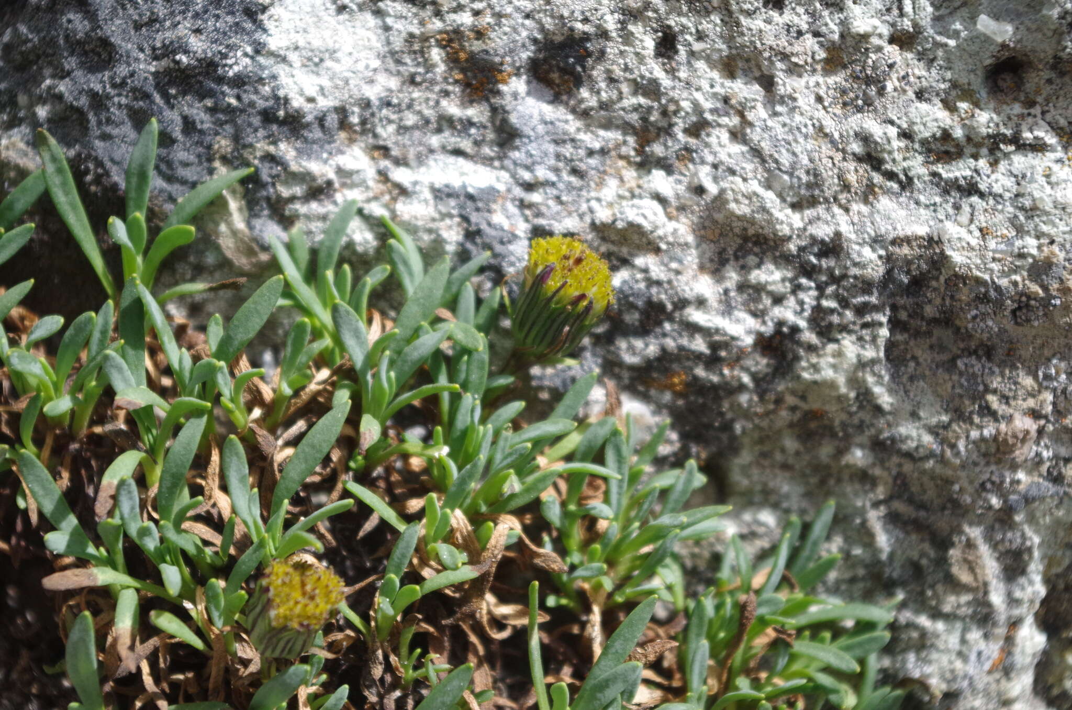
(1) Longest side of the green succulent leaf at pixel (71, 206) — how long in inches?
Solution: 0.8in
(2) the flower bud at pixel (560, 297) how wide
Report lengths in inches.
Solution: 0.4in
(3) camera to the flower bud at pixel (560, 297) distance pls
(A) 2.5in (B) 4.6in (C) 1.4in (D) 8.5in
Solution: (B)
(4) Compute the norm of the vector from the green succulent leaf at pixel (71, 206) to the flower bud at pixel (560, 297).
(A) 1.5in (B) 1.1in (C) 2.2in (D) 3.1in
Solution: (C)
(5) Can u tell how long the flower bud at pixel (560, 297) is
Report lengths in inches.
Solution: 0.5in
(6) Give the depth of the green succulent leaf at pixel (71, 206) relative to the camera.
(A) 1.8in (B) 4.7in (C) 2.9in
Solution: (B)
